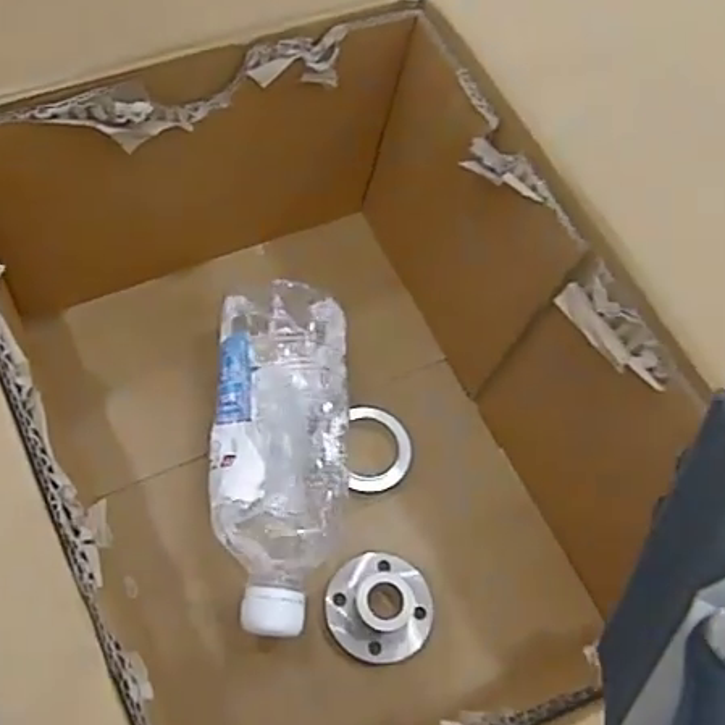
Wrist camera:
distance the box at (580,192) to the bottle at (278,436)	175 mm.
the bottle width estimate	65 mm.
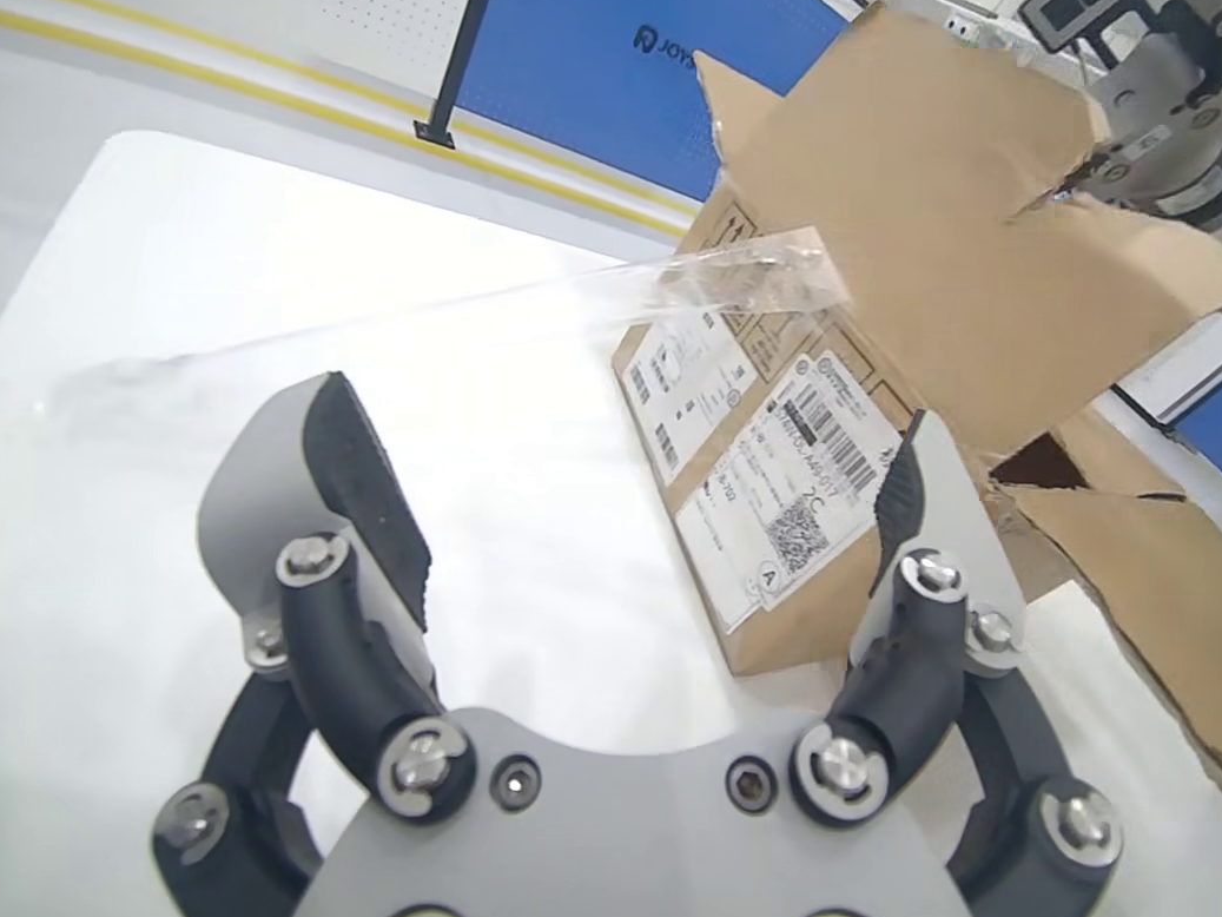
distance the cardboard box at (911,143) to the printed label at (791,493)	168 mm.
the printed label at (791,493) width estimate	75 mm.
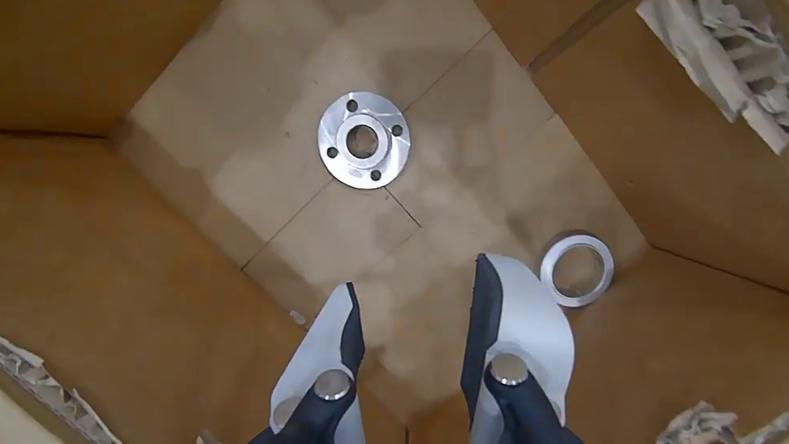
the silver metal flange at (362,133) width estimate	58 mm.
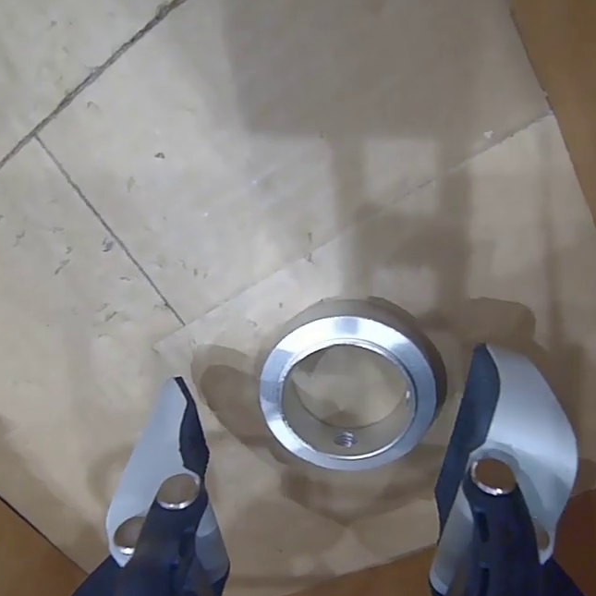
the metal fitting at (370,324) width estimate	54 mm.
